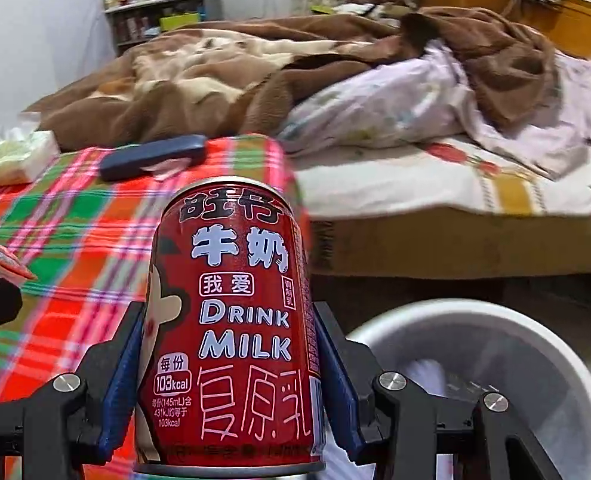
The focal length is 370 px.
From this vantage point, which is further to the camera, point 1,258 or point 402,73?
point 402,73

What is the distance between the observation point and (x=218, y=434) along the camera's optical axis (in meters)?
0.07

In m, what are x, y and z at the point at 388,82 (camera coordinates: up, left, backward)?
(0.291, -0.186, -0.640)

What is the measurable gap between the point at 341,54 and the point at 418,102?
21.4cm

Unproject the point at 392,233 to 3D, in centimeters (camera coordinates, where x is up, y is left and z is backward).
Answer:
(1.0, -16.4, -60.4)

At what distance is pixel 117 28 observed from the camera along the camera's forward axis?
1.95m

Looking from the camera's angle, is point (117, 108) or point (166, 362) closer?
point (166, 362)

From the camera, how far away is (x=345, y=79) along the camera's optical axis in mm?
676

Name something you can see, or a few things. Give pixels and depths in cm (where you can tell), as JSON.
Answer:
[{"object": "red milk can", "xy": [236, 332], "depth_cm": 8.2}, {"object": "white trash bin", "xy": [550, 350]}]

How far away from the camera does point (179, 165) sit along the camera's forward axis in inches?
16.92

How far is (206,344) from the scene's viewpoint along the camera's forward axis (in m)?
0.08

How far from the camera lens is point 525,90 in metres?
0.74

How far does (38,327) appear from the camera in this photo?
247 mm

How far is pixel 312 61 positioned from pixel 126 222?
55.1cm

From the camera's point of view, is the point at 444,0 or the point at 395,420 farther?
the point at 444,0

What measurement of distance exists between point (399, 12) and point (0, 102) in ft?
7.53

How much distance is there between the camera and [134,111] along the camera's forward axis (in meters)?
0.60

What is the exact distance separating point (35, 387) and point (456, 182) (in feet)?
2.14
